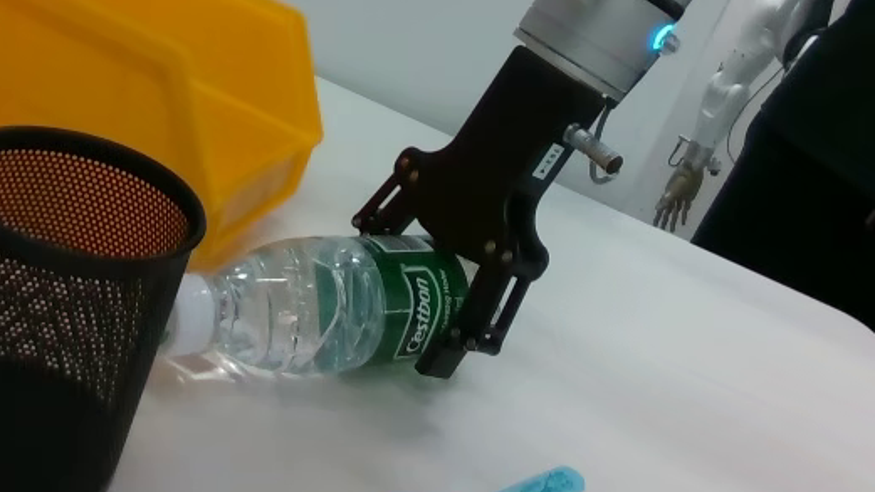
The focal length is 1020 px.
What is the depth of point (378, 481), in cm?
40.8
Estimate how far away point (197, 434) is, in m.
0.397
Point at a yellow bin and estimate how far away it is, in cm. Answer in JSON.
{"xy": [7, 9], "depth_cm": 45.6}
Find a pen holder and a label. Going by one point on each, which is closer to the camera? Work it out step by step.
Pen holder: at (104, 215), depth ~ 36.2 cm
Label: at (425, 282), depth ~ 45.0 cm
Depths: 36.2 < 45.0
Closer to the camera: pen holder
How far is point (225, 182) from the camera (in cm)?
46.5
